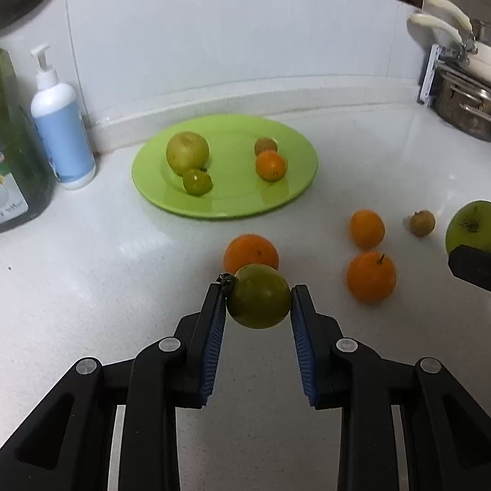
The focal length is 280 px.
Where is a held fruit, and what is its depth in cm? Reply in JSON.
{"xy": [251, 251], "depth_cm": 20.2}
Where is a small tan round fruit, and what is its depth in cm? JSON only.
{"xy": [422, 223], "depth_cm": 25.1}
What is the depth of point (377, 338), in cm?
18.6
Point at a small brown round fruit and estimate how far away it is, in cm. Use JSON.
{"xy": [266, 146], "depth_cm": 32.6}
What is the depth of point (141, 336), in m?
0.185
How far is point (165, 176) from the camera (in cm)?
30.8
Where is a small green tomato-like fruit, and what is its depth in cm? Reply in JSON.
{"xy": [197, 181], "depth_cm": 27.7}
